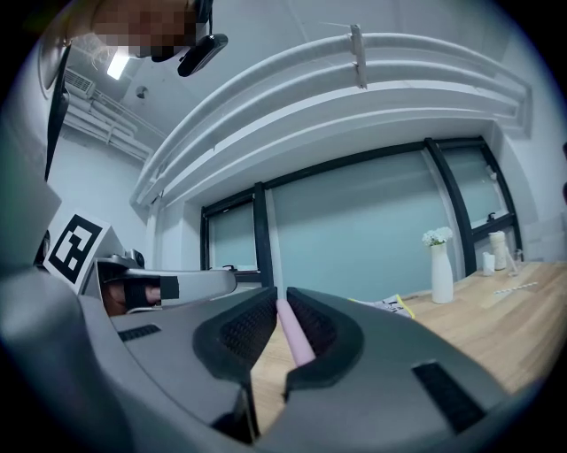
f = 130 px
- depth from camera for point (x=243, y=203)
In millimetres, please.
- 1307 millimetres
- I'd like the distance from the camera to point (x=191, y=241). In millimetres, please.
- 1322 millimetres
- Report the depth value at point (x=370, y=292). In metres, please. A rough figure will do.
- 0.78 metres
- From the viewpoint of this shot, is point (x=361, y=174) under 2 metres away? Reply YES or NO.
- YES
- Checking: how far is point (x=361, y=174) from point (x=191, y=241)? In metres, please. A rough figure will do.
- 1.81 metres
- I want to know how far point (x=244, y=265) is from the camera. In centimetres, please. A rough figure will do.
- 121 centimetres
